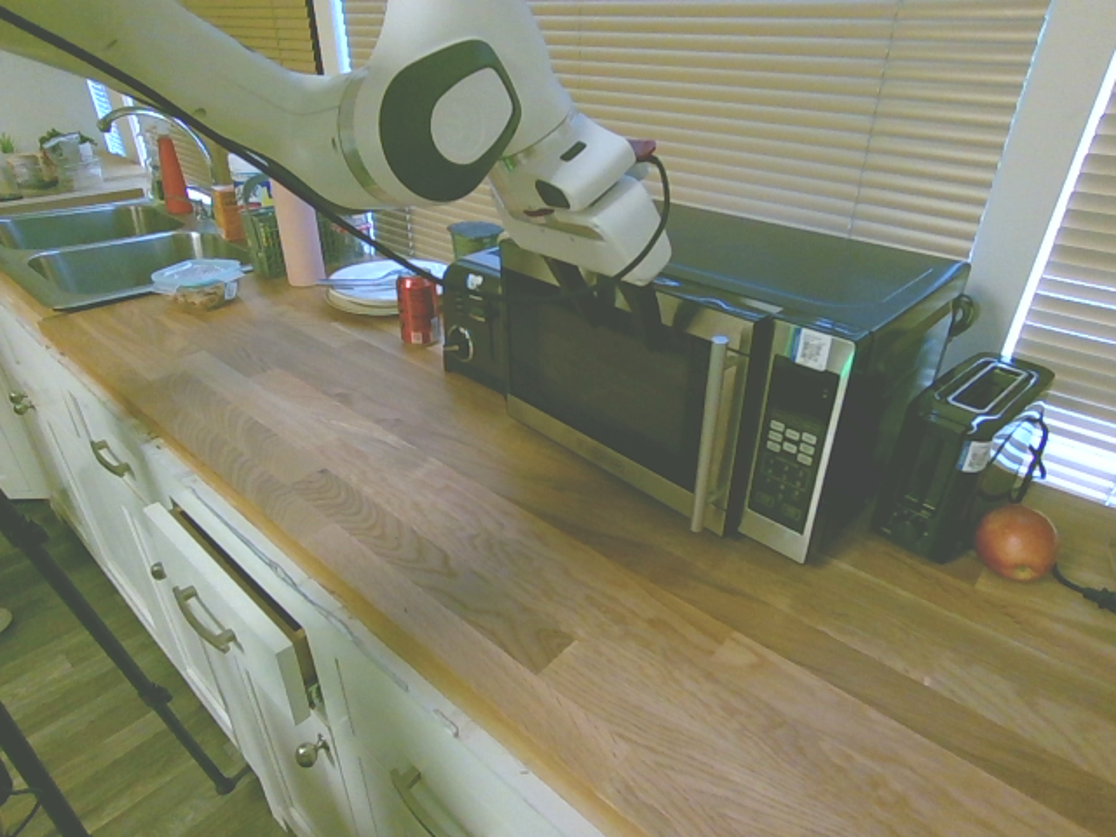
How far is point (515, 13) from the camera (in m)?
0.459
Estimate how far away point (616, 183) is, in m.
0.505
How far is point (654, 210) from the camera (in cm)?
51.2
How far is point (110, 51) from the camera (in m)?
0.348
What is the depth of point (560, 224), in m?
0.575
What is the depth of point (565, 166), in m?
0.496
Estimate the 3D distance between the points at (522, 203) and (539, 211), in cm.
2.2
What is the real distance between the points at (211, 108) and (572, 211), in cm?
24.8
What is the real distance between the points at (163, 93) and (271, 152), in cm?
7.9
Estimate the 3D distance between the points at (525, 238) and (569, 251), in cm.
6.9
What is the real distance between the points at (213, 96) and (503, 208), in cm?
26.0
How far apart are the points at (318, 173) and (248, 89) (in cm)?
6.5
